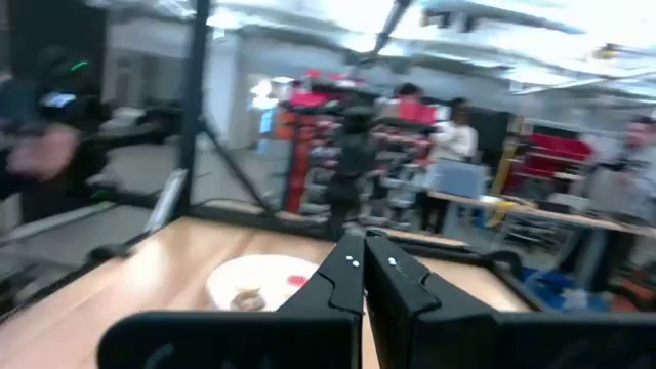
From the viewpoint of this photo, the point at (447, 48) is 4.46 m away.
Depth comparison of the point at (610, 80) and the point at (631, 212): the farther is the point at (610, 80).
The estimated depth of the point at (248, 22) from the camera is 4.42 m.
